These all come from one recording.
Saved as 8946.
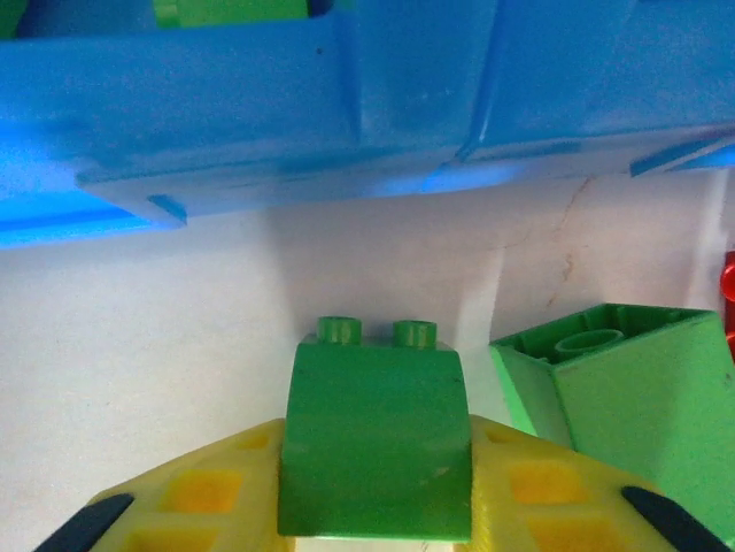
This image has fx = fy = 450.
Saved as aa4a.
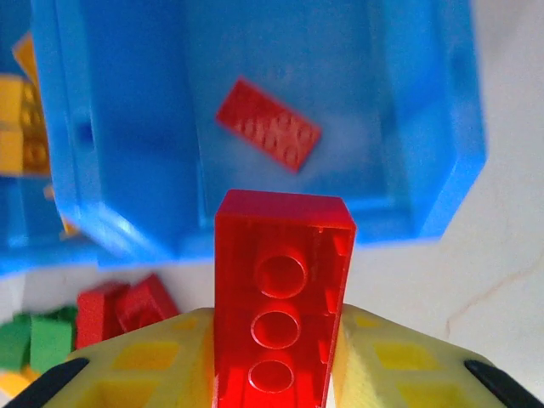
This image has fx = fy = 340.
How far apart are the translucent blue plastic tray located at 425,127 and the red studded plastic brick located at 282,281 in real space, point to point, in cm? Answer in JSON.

{"answer_cm": 10.5}

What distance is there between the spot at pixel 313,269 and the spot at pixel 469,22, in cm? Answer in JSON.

{"answer_cm": 10.2}

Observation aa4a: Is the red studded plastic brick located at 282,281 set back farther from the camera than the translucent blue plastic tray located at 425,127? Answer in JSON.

{"answer": false}

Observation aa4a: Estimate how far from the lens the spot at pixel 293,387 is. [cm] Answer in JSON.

{"answer_cm": 8.9}

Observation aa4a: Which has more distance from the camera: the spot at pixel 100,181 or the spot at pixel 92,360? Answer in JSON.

{"answer": "spot at pixel 100,181"}

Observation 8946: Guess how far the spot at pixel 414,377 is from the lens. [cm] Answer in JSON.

{"answer_cm": 8.5}

